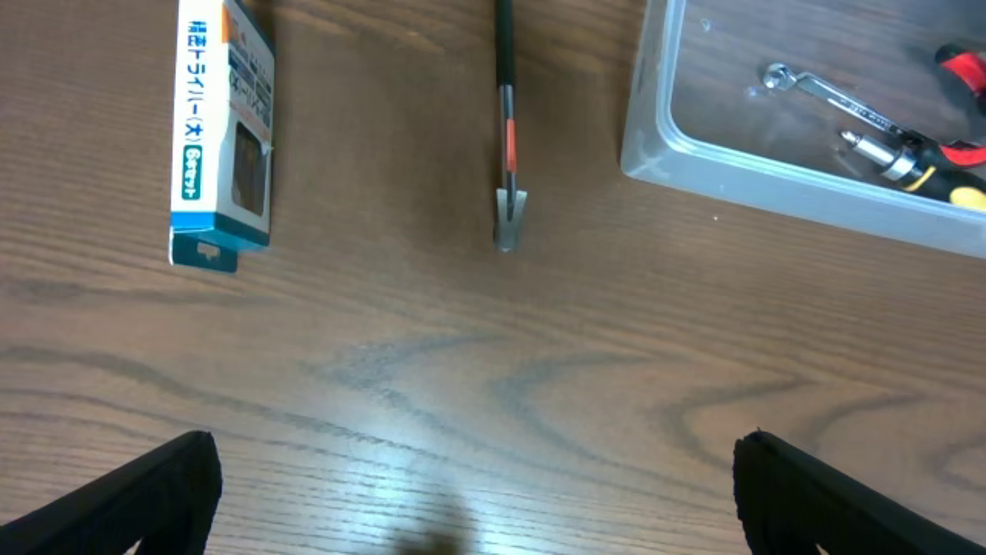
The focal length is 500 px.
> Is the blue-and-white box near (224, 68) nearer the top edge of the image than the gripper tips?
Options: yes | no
yes
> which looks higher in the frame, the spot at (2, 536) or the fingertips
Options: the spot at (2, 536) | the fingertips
the fingertips
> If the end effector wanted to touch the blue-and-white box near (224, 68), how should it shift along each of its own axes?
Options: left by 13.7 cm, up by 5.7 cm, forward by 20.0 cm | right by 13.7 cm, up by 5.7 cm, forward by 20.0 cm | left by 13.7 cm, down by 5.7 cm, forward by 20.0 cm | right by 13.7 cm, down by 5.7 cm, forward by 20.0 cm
left by 13.7 cm, up by 5.7 cm, forward by 20.0 cm
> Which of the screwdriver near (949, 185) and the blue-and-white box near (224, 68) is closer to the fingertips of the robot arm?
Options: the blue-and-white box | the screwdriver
the blue-and-white box
